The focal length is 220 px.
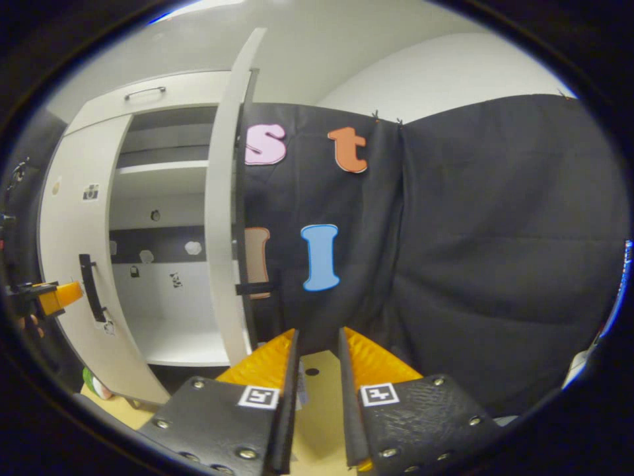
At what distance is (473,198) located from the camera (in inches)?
27.01

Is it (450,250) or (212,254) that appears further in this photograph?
(450,250)

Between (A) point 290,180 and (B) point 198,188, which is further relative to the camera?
(A) point 290,180

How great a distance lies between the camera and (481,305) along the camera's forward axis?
60.3cm

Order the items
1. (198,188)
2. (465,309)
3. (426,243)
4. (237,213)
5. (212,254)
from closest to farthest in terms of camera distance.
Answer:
(212,254) < (237,213) < (198,188) < (465,309) < (426,243)

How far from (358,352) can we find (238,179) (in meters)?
0.35

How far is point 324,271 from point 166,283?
2.126ft

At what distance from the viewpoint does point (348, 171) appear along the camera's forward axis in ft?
3.12

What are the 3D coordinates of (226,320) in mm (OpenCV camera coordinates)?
(-56, 58, 115)

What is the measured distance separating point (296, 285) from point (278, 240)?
234 millimetres

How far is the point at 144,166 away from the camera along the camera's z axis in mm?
272

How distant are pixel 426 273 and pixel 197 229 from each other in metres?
0.94

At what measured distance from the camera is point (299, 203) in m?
0.87

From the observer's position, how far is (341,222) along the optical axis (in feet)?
3.13

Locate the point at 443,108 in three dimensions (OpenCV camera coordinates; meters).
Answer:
(0.714, -0.837, 0.836)

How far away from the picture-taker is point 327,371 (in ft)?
2.45

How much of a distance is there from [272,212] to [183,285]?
0.46m

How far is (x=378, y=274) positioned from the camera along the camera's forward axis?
1048mm

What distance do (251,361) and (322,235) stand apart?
2.744ft

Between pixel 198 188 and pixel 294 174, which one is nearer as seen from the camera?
pixel 198 188

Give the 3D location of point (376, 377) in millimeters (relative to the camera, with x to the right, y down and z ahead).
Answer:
(28, 73, 76)

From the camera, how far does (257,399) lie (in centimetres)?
5.5

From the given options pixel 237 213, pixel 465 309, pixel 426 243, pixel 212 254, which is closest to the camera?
pixel 212 254
